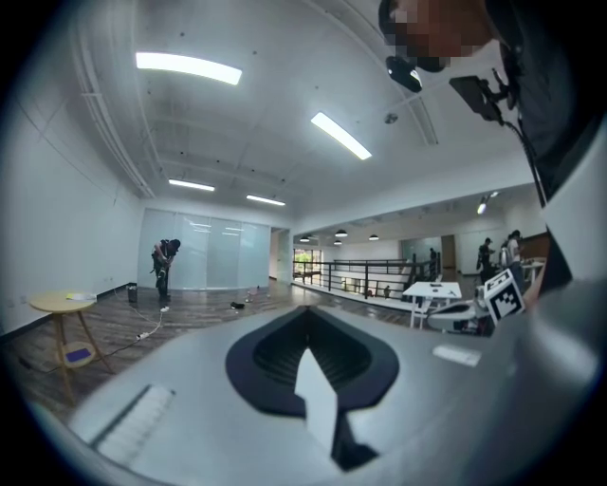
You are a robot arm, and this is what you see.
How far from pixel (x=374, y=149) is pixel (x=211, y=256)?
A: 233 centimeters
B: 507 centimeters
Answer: B
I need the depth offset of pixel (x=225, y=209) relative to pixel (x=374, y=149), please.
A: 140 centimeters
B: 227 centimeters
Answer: A
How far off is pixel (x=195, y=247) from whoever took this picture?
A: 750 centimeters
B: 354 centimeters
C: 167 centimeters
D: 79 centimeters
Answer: B
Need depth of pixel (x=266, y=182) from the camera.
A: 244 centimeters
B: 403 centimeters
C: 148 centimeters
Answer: B
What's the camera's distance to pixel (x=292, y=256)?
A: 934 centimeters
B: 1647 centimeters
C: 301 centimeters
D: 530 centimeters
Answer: D
